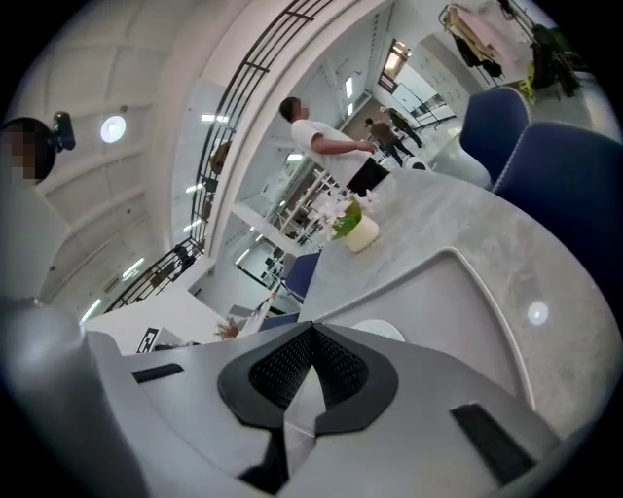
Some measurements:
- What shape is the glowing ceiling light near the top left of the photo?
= The glowing ceiling light is round.
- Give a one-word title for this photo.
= Workspace
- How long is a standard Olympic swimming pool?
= A standard Olympic swimming pool is 50 metres long.
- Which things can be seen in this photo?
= In view are a table with a tray and a potted plant on it, blue chairs, several people, clothes on a rack, ceiling lights and a gripper.
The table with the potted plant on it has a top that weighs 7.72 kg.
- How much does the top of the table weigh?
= The top of the table weighs 7.72 kg.
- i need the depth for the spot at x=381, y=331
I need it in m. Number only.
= 0.22
